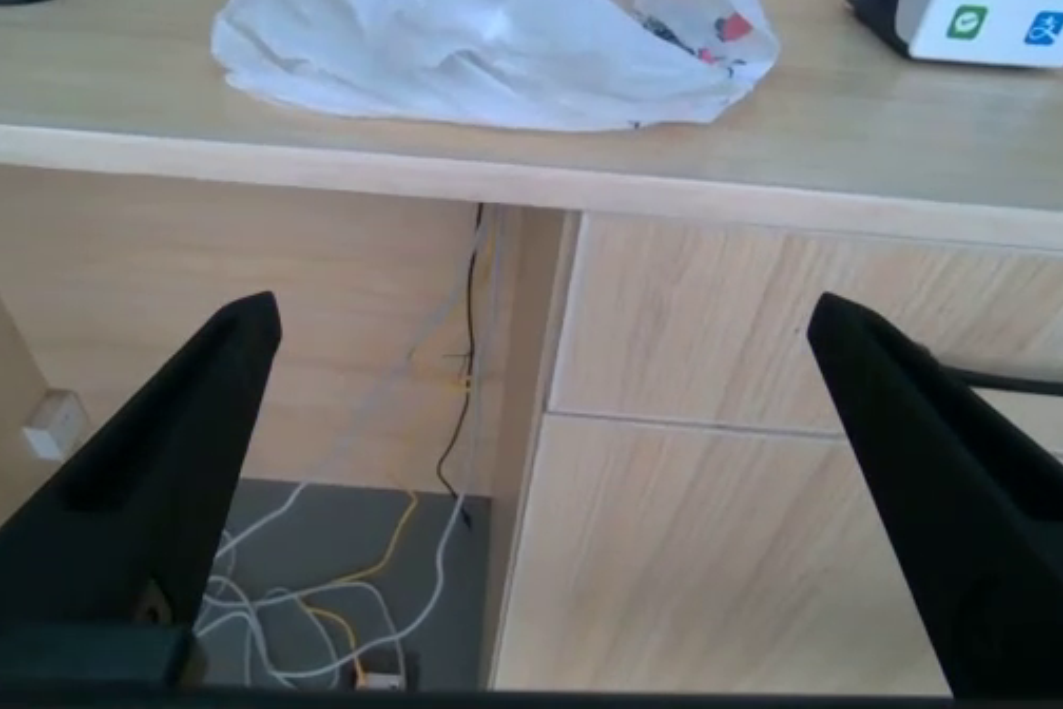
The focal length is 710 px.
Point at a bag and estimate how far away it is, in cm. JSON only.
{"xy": [481, 34], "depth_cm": 24.7}
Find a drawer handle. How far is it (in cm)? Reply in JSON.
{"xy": [1036, 380], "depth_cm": 34.8}
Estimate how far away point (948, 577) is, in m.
0.091
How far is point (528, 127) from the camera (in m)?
0.305
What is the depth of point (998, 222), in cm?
29.9
